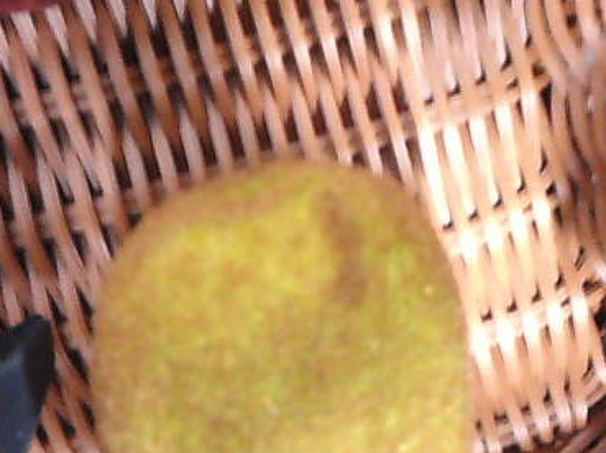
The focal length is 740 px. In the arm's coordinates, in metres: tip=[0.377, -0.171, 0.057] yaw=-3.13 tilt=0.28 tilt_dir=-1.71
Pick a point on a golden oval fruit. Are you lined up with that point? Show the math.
Golden oval fruit: pixel (284, 363)
Going straight down, the gripper lands at: (338, 332)
Gap right in the picture ~ -0.008 m
Gap up in the picture ~ 0.004 m
Picture right, in the arm's axes = (cos(yaw), sin(yaw)) = (cos(-3.13), sin(-3.13)) = (-1.000, -0.012)
Picture up, in the arm's axes = (-sin(yaw), cos(yaw)) = (0.012, -1.000)
Move = gap right * picture right + gap up * picture up = -0.008 * (-1.000, -0.012) + 0.004 * (0.012, -1.000) = (0.008, -0.004) m
Goal = tip + move = (0.377, -0.171) + (0.008, -0.004) = (0.385, -0.175) m
Distance to move = sqrt(0.008**2 + (-0.004)**2) = 0.009 m
Lined up (within 0.02 m)? 0.009 < 0.02, so yes
